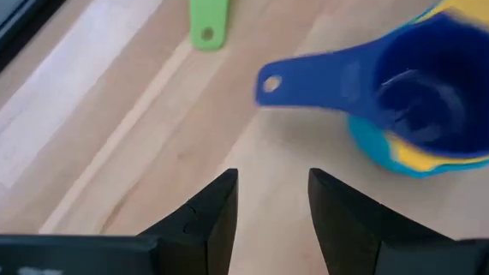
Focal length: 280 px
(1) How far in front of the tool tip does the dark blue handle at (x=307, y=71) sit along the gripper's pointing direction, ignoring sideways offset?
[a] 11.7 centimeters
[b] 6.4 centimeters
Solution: [b] 6.4 centimeters
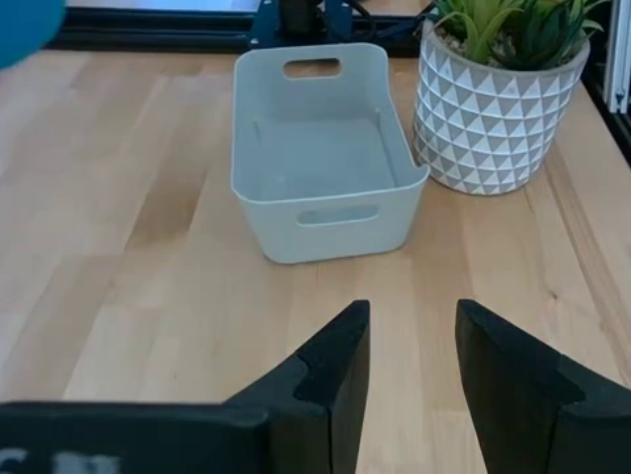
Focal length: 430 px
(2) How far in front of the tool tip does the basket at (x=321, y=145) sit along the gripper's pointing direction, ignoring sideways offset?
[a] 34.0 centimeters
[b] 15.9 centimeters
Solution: [a] 34.0 centimeters
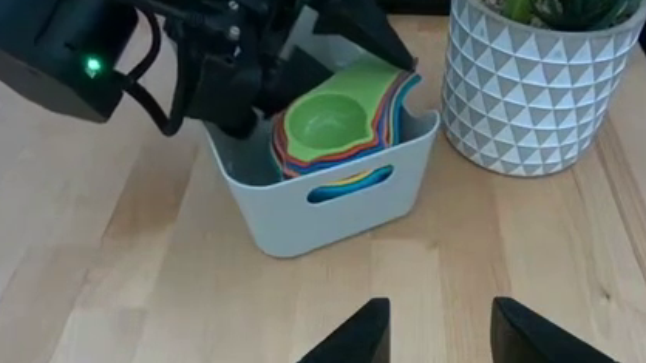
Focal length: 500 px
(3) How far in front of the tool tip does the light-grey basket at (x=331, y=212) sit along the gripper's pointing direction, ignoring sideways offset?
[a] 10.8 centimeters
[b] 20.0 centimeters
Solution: [b] 20.0 centimeters
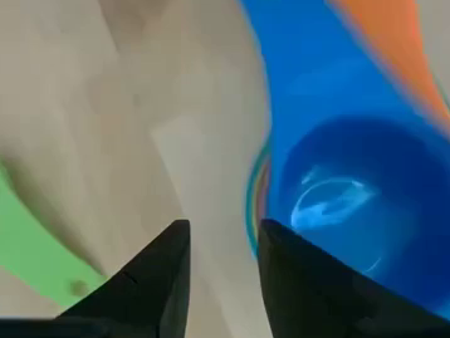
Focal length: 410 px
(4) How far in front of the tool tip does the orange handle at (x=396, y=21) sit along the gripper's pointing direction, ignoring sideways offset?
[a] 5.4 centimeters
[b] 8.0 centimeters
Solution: [a] 5.4 centimeters
